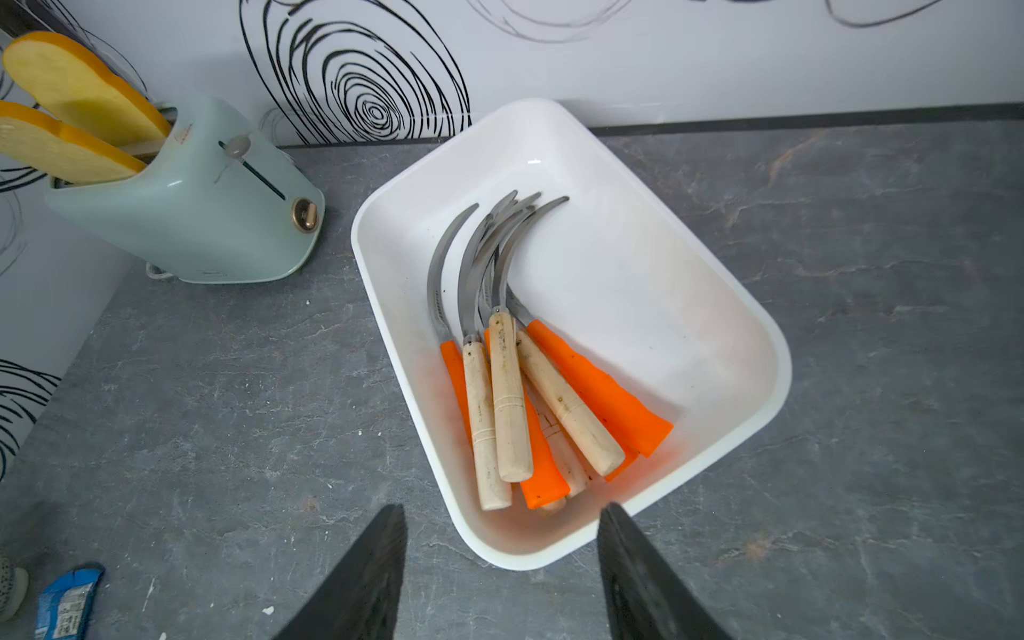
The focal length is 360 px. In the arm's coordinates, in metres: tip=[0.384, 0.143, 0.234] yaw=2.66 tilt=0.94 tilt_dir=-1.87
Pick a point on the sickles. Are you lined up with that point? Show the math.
Sickles: at (499, 387)
Spot straight below the gripper: (567, 514)
Gap right in the picture ≈ -0.043 m
Gap up in the picture ≈ 0.080 m
Picture right, in the arm's axes = (cos(yaw), sin(yaw)) = (cos(2.66), sin(2.66)) = (-0.886, 0.463)
Picture up, in the arm's axes = (-sin(yaw), cos(yaw)) = (-0.463, -0.886)
Move = gap right × picture right + gap up × picture up = -0.043 × (-0.886, 0.463) + 0.080 × (-0.463, -0.886) = (0.001, -0.091) m
Goal = tip + move = (0.384, 0.143) + (0.001, -0.091) = (0.385, 0.052) m
Distance to move = √(0.001² + (-0.091)²) = 0.091 m
Lined up (within 0.02 m)? 0.091 ≥ 0.02, so no
